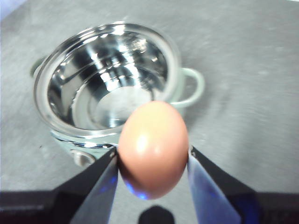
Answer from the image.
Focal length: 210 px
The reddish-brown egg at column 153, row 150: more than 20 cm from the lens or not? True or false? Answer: False.
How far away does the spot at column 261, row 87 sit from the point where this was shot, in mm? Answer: 438
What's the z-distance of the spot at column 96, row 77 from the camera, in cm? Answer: 44.5
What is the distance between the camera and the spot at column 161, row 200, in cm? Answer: 35.2
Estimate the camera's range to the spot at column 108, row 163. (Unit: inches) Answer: 4.1
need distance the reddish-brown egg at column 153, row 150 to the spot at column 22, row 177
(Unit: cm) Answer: 41.0
